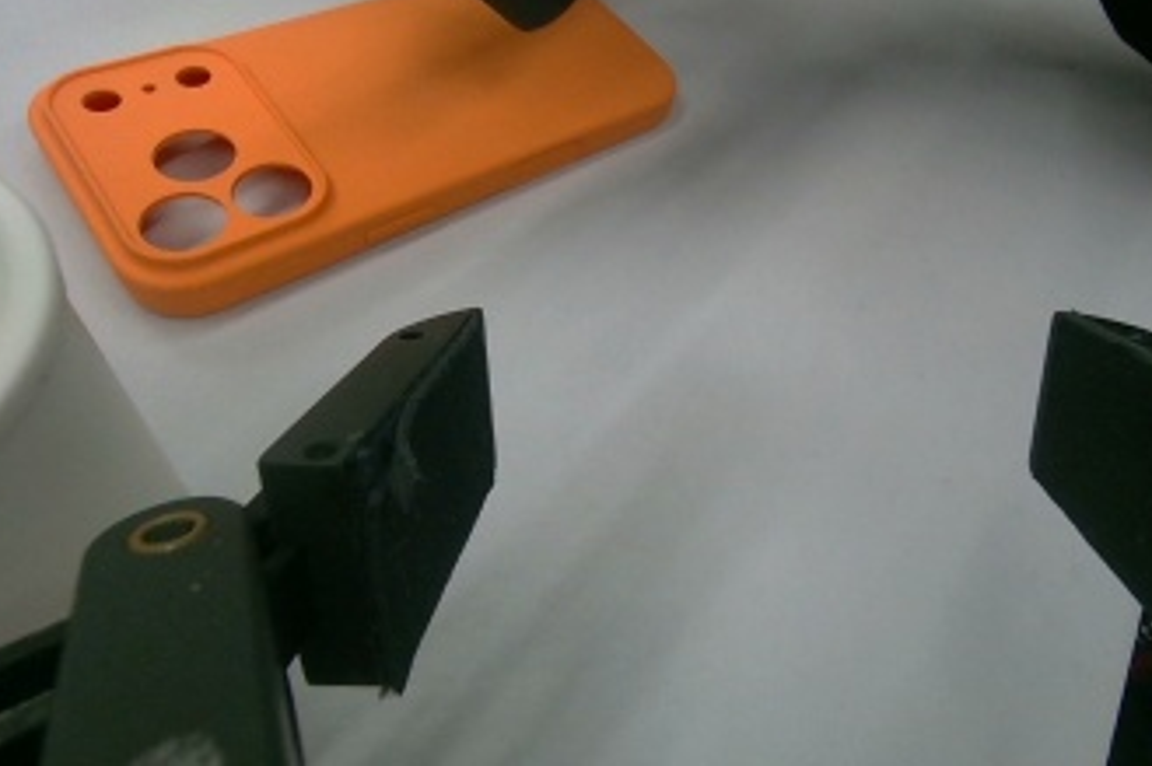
Question: Need to know how long the orange phone case is before moving on. Answer in cm. Answer in a sentence.
Answer: The estimated length of the orange phone case is 15.1 cm.

Question: Tell me the distance from the viewpoint to the orange phone case. Answer in cm. Answer in a sentence.
Answer: The orange phone case has a depth from the camera of 19.1 cm.

